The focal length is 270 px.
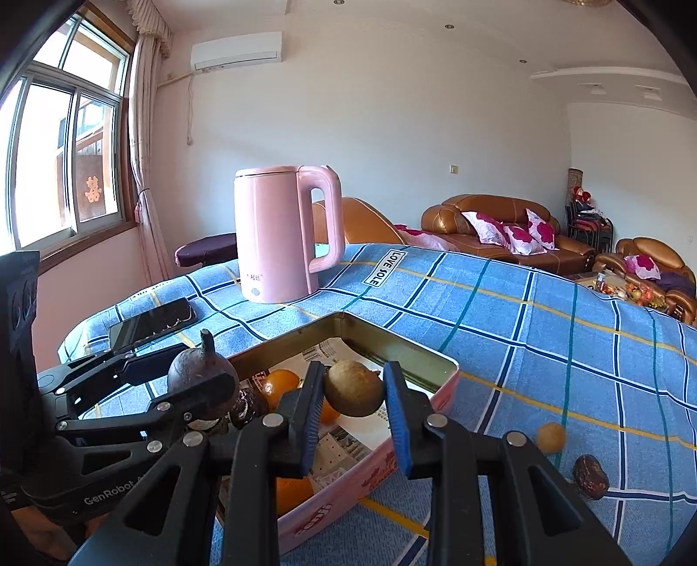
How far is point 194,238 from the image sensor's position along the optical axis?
201.6 cm

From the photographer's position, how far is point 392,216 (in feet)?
7.977

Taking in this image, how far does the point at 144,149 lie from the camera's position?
128.3cm

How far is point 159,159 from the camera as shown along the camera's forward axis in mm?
1623

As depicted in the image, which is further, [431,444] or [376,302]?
[376,302]

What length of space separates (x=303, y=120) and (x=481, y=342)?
231.3 centimetres

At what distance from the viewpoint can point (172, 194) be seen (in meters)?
1.794

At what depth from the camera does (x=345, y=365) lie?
113 mm

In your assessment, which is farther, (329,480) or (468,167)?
(468,167)

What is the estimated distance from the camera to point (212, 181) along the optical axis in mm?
1880

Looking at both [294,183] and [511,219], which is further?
[511,219]

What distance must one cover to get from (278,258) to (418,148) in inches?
95.31

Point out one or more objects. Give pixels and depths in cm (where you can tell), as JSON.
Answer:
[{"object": "dark date", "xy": [590, 475]}, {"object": "tabletop", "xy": [522, 314], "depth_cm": 30.1}, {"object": "loose longan", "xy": [549, 438], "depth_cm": 14.3}]

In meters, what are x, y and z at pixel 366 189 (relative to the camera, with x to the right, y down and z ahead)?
(0.131, -0.996, 2.270)

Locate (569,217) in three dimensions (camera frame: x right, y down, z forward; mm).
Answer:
(3041, -1150, 2688)

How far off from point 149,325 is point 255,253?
20.9 centimetres

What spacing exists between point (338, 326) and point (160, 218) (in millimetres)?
2385

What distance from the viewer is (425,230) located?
7.851ft
